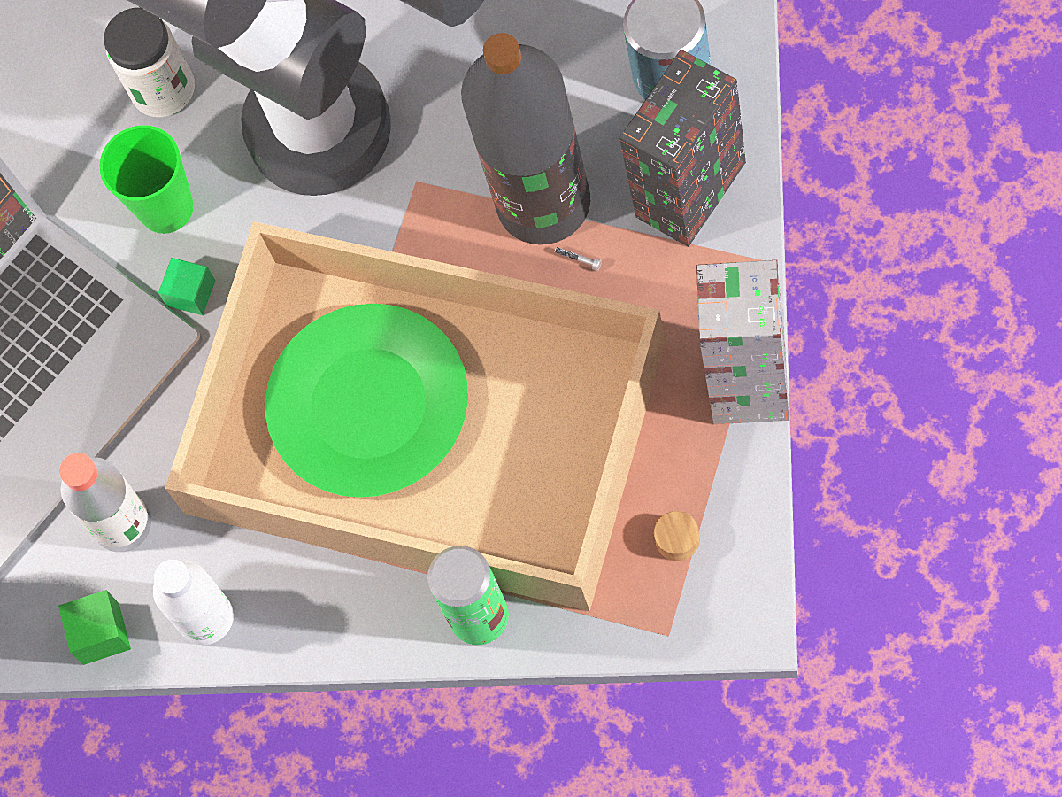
1. Along the viewing direction, how far away is the can located at (468,595)?
1) 2.40 m
2) 1.68 m
1)
2. Could you estimate how far the cylinder located at (676,536) is from the camera?
1) 5.96 m
2) 2.51 m
3) 3.87 m
2)
3. What's the camera depth reading for point (532,523)?
1) 1.24 m
2) 2.55 m
2)
4. Point (532,523) is how far from the cylinder located at (676,536)?
1) 0.13 m
2) 0.08 m
1)
5. How distant is point (739,270) from the box located at (684,147)?
1) 0.14 m
2) 0.28 m
1)
6. Give an estimate of the distance between the can located at (468,595) and point (650,445).
1) 0.46 m
2) 0.26 m
3) 0.15 m
2)
7. Now find how far point (365,537) is from point (727,7).
1) 0.62 m
2) 0.30 m
3) 1.30 m
4) 0.14 m
1)
